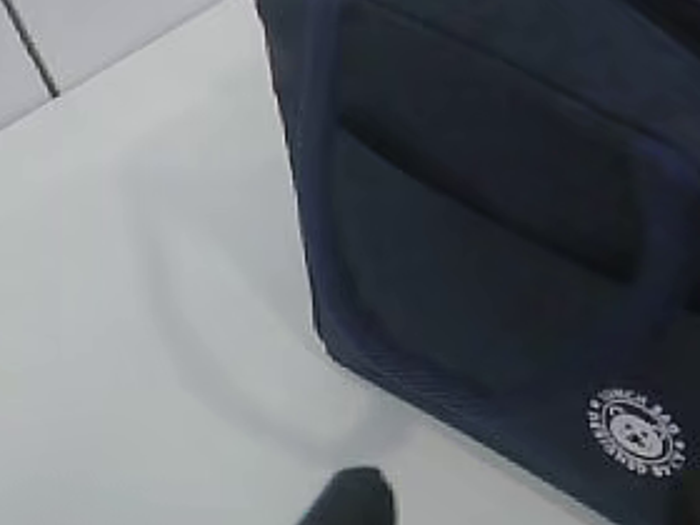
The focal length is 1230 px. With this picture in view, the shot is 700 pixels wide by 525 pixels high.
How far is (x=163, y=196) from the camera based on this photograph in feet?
1.91

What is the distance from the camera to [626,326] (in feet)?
1.11

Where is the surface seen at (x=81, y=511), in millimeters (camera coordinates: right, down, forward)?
(-99, 92, 480)

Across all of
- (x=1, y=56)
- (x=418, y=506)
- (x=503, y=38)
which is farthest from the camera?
(x=1, y=56)

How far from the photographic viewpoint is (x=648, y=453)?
38.1 centimetres

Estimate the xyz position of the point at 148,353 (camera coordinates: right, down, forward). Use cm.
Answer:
(-8.2, 3.7, 52.3)

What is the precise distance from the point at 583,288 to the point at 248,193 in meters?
0.26

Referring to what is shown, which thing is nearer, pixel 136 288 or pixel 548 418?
pixel 548 418

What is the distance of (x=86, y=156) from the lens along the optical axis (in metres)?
0.61

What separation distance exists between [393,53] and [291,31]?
0.04 meters

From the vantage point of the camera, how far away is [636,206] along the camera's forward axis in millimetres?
310

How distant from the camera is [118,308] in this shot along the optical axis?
542 mm

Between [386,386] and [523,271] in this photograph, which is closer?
[523,271]

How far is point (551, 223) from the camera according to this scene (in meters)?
0.34

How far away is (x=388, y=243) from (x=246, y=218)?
0.18 m

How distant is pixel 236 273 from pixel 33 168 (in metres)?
0.13

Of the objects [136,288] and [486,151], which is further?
[136,288]

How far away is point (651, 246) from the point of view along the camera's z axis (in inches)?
12.42

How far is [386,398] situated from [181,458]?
8.1 cm

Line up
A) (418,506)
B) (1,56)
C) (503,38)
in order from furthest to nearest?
(1,56), (418,506), (503,38)

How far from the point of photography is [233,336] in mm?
520

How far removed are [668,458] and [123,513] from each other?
0.686 ft

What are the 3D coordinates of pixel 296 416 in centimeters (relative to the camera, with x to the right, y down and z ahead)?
(-2.0, 6.0, 48.8)
